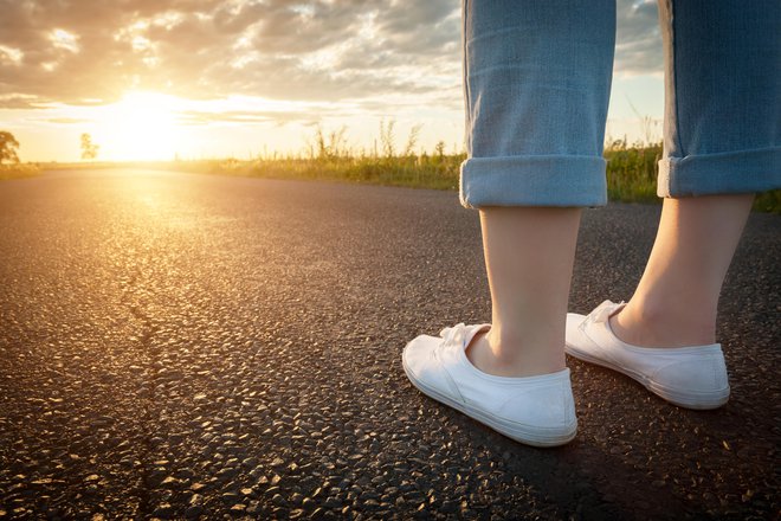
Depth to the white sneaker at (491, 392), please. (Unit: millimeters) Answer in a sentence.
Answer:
The white sneaker at (491, 392) is at a depth of 789 millimeters.
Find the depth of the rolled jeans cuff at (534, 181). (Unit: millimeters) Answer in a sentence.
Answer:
The rolled jeans cuff at (534, 181) is at a depth of 695 millimeters.
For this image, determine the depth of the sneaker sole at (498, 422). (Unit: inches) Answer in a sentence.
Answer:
The sneaker sole at (498, 422) lies at roughly 30.6 inches from the camera.
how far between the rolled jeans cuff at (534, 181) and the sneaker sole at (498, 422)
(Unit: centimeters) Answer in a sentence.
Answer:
The distance of the rolled jeans cuff at (534, 181) from the sneaker sole at (498, 422) is about 25.5 centimeters.
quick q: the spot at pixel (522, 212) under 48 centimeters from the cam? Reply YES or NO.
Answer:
NO
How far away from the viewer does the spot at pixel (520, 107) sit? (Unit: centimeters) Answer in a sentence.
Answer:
The estimated depth of the spot at pixel (520, 107) from the camera is 69.7 centimeters.
